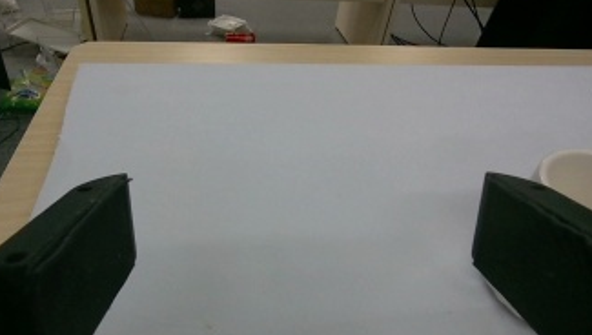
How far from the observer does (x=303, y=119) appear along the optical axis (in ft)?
1.027

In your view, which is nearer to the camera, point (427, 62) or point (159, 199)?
point (159, 199)

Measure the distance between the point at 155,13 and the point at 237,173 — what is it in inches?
85.94

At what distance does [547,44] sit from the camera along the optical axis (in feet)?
4.485

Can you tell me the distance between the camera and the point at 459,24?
211.0 centimetres

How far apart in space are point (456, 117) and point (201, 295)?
0.850ft

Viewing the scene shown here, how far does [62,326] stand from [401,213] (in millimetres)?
213

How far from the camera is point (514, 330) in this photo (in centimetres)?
19.8

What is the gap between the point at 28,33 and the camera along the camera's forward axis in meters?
1.658

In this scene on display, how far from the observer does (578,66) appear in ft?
1.512

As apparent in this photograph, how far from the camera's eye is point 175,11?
7.080ft

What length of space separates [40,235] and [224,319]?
13.4 centimetres

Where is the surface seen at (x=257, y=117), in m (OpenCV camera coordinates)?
(-0.030, -0.039, 0.308)

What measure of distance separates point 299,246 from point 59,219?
16.1cm

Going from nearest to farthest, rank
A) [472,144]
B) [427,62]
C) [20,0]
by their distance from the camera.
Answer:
[472,144], [427,62], [20,0]

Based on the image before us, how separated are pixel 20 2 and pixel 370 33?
1765 mm

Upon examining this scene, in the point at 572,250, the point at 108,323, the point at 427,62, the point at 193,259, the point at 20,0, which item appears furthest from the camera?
the point at 20,0

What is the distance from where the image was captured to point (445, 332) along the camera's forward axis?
0.631ft

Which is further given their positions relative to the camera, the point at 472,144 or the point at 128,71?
the point at 128,71

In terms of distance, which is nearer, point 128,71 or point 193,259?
point 193,259

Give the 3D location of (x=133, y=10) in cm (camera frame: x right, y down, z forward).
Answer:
(-89.4, -86.9, 211.1)

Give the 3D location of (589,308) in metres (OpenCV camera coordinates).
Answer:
(0.050, 0.024, 0.071)

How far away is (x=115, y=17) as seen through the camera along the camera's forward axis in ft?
5.572
